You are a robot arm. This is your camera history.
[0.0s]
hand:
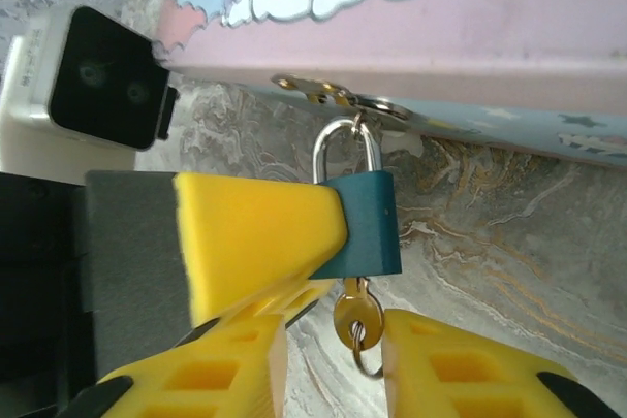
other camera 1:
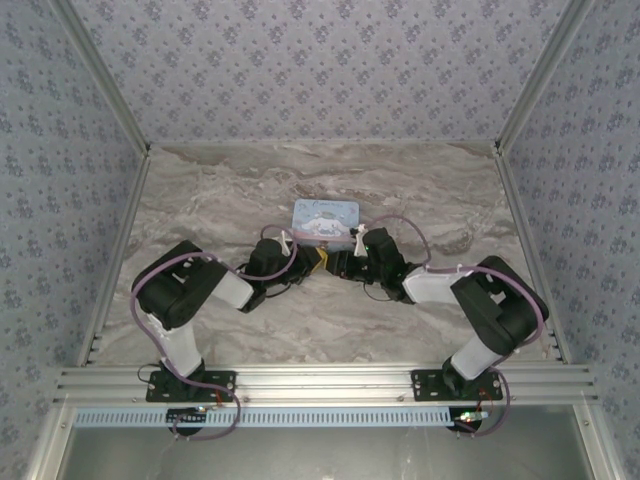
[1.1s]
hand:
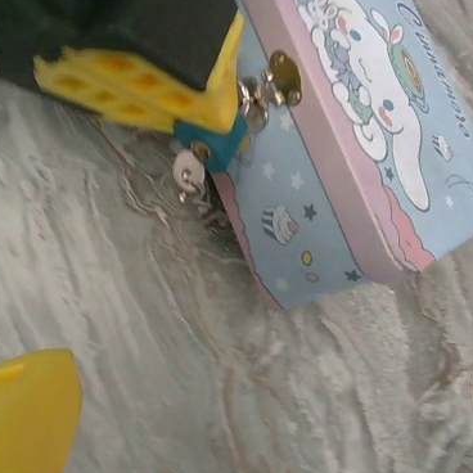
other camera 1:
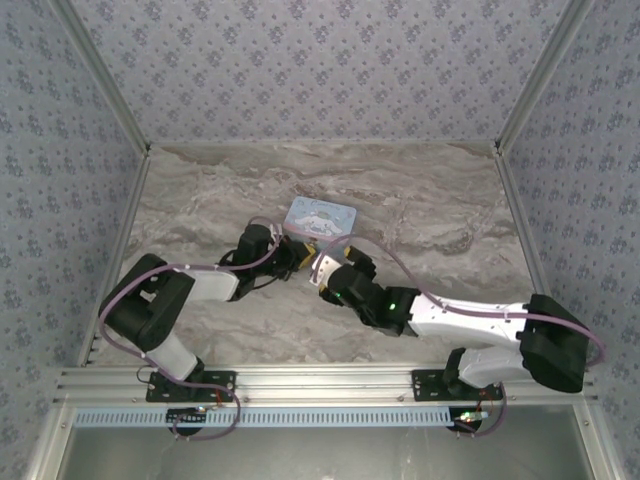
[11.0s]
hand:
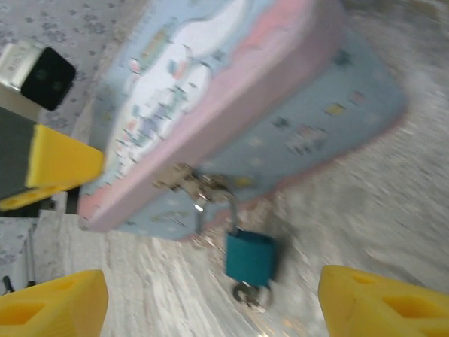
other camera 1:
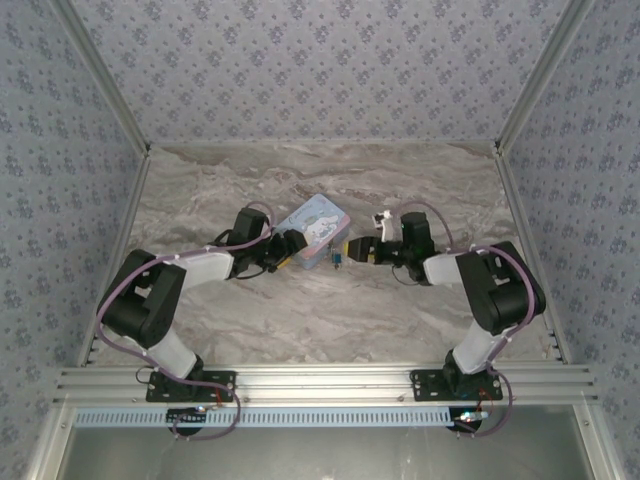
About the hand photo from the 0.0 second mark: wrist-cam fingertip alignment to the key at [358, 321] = Right by 0.2 inches and up by 0.2 inches.
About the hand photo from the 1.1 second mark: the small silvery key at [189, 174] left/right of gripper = Left.
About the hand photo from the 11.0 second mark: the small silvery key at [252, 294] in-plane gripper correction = Right by 0.8 inches and down by 2.1 inches.
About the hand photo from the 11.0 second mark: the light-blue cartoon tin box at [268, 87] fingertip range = 2.5 inches.
